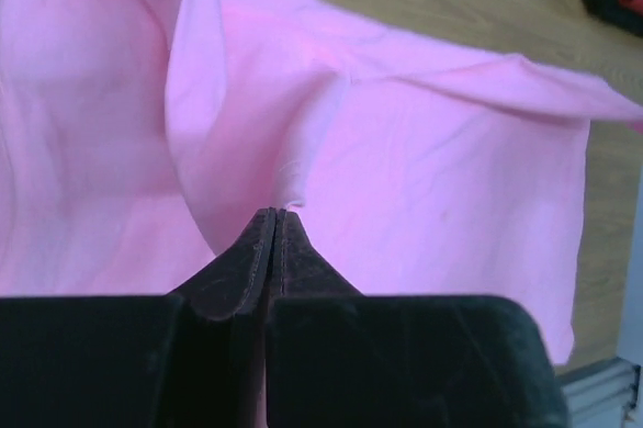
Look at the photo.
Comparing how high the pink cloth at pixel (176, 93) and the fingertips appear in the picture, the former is higher.
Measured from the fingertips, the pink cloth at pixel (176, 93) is 10.4 cm away.
